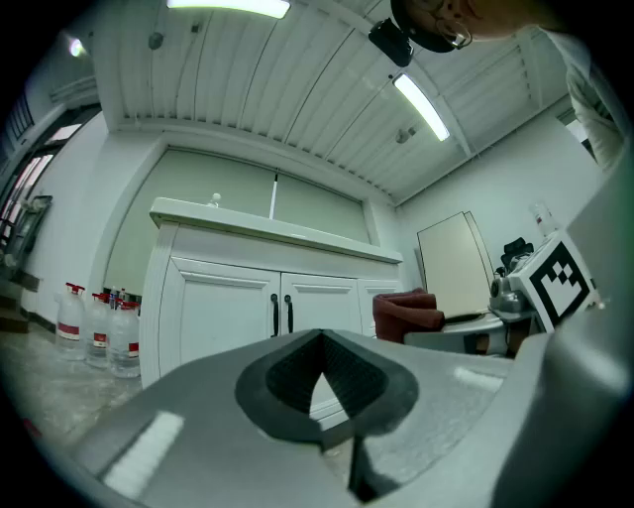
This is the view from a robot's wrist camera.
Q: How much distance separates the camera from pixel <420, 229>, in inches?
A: Its depth is about 99.5 in.
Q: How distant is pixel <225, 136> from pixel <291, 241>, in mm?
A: Approximately 2243 mm.
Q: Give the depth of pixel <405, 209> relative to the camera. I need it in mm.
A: Maybe 2933 mm.
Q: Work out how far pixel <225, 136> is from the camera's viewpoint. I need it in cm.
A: It's roughly 152.3 cm from the lens.
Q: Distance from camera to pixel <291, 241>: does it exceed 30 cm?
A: Yes
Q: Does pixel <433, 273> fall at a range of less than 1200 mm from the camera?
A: No
